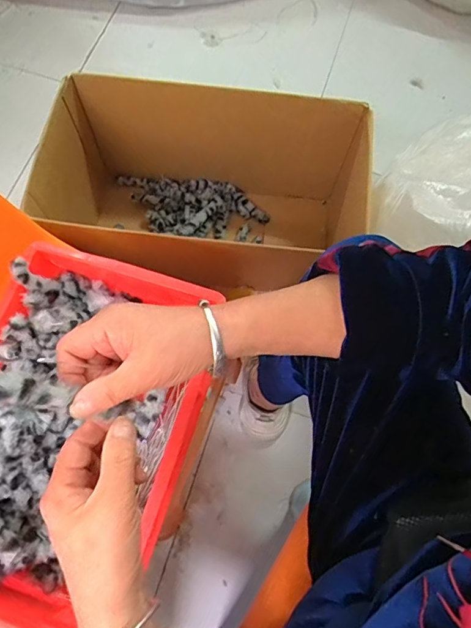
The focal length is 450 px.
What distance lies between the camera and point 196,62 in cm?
113.9

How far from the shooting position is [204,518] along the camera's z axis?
2.633ft

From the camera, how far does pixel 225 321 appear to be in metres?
0.33

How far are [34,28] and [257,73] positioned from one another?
56.1cm

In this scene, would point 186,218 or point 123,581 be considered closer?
point 123,581

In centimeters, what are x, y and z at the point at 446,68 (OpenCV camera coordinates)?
(51.1, -59.2, 108.0)

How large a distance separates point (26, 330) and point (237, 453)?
1.622ft

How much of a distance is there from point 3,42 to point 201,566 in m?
1.25

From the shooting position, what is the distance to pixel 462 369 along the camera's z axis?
0.37 m

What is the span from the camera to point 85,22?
1.10m

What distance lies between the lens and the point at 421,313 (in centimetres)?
35.9

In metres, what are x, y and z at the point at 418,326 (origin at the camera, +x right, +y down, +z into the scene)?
(0.150, 0.010, 0.368)

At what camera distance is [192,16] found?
1.09m

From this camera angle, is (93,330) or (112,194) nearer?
(93,330)

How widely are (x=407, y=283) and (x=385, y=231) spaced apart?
1.125ft

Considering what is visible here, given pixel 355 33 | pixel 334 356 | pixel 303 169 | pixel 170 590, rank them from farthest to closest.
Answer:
pixel 355 33 > pixel 303 169 > pixel 170 590 > pixel 334 356

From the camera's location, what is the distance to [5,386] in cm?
28.5

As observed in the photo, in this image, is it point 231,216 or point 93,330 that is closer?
point 93,330

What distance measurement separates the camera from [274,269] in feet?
2.35

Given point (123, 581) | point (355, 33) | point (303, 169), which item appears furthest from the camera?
point (355, 33)

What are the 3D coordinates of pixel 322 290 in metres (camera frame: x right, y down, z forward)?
(0.070, -0.019, 0.363)

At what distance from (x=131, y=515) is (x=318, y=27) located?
1218mm

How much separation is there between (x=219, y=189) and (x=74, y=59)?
0.53 meters
